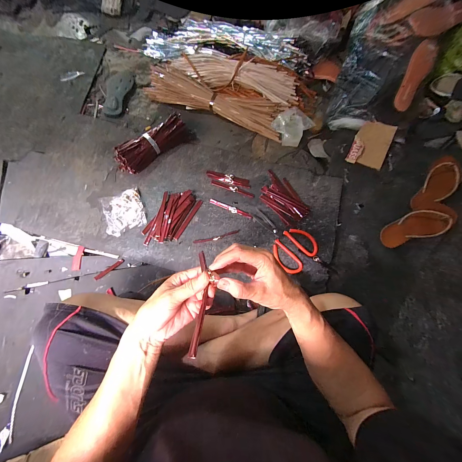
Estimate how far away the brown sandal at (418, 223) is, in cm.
64.1
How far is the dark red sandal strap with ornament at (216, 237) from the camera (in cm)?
63.3
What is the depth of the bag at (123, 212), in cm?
64.2
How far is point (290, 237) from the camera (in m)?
0.630
